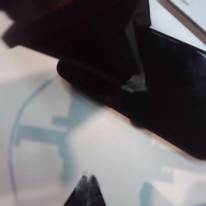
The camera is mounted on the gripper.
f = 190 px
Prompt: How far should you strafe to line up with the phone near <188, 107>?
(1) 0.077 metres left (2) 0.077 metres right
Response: 2

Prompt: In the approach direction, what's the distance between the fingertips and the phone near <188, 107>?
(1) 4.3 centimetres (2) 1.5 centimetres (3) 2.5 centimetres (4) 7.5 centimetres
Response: 4

